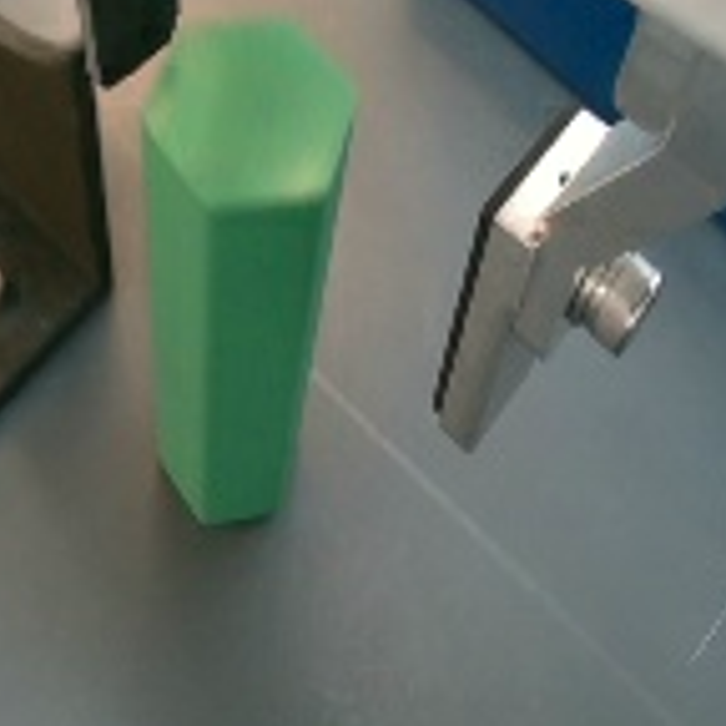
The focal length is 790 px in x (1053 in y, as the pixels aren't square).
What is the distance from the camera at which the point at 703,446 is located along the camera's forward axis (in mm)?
256

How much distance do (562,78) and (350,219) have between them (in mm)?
104

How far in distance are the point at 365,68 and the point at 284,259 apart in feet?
0.564

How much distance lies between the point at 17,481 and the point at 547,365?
16.2 centimetres

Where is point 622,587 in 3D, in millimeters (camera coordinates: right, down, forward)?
(71, 47, 231)

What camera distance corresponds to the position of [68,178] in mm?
209

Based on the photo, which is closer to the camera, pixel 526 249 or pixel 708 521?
pixel 526 249

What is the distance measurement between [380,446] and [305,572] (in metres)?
0.038

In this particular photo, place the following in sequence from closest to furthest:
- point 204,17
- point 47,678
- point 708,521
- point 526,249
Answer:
1. point 526,249
2. point 47,678
3. point 708,521
4. point 204,17

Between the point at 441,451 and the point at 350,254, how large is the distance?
59 millimetres

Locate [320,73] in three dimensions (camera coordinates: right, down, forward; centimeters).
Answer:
(-0.8, -4.1, 14.9)

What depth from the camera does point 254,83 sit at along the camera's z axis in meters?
0.145

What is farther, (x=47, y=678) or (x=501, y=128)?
(x=501, y=128)

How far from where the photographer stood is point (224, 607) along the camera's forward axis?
206mm

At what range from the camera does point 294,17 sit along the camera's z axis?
0.307 metres

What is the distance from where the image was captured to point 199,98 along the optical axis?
0.141m

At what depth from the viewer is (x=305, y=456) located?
22.9cm

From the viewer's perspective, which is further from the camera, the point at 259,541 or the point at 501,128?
the point at 501,128

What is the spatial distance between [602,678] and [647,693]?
0.039ft

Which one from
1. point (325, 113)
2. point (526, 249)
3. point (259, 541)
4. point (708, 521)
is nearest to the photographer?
point (526, 249)

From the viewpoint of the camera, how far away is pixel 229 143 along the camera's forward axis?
0.451 ft

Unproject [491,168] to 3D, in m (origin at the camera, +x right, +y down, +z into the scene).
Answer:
(0.045, -0.052, 0.290)

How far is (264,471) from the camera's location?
0.657 feet
